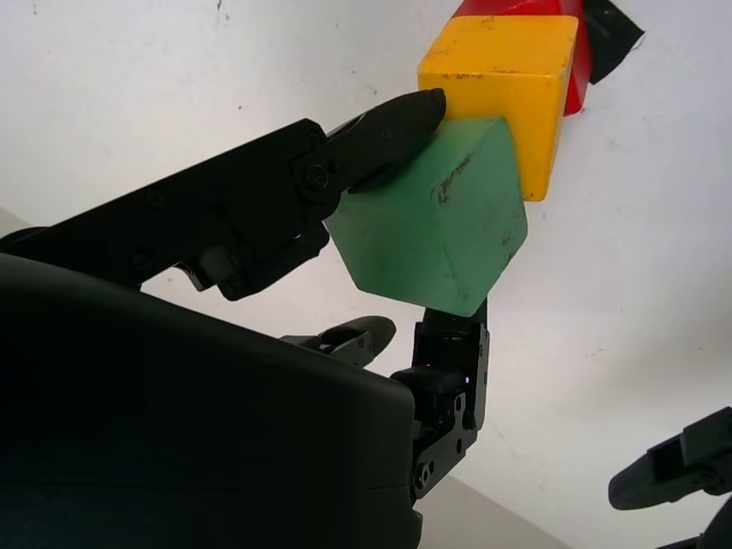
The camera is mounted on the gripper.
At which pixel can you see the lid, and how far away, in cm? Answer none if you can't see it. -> none
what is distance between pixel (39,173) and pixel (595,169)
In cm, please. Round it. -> 56 cm
